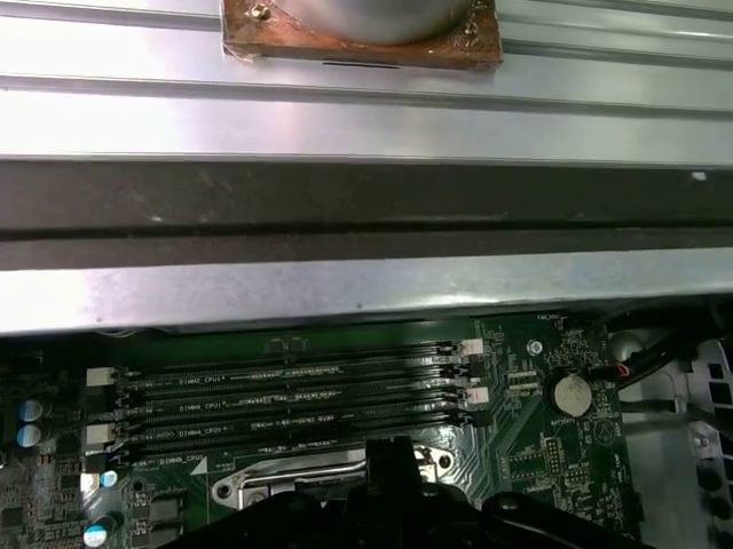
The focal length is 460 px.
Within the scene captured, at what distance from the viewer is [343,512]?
101 mm

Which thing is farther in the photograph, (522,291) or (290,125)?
(290,125)

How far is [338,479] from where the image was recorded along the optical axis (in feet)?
0.61

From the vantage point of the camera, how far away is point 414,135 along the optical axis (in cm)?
25.7

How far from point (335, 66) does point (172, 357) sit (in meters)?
0.18

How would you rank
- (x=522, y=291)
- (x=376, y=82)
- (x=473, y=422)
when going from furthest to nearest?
(x=376, y=82) → (x=473, y=422) → (x=522, y=291)

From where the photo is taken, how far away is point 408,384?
202 millimetres

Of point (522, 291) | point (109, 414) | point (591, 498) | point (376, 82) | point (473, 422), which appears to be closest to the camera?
point (522, 291)

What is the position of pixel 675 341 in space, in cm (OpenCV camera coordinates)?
(17.0, 3.4, 24.6)

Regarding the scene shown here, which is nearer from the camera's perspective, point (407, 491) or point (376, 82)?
point (407, 491)

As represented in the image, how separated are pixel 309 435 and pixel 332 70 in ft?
0.63

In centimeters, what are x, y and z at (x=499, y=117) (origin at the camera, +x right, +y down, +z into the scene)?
(8.1, -9.7, 27.0)

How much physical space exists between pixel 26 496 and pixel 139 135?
0.537 feet

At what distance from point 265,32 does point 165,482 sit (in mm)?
220

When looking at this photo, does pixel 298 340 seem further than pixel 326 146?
No

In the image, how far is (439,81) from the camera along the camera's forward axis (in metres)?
0.27

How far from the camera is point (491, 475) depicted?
8.07 inches

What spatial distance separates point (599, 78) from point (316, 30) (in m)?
0.18

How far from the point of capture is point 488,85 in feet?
0.89

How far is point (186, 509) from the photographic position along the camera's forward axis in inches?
6.97

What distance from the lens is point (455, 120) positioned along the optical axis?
0.26 m

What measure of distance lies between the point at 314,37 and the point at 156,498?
23.2 centimetres

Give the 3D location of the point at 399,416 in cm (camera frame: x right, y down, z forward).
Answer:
(1.5, 6.0, 19.9)
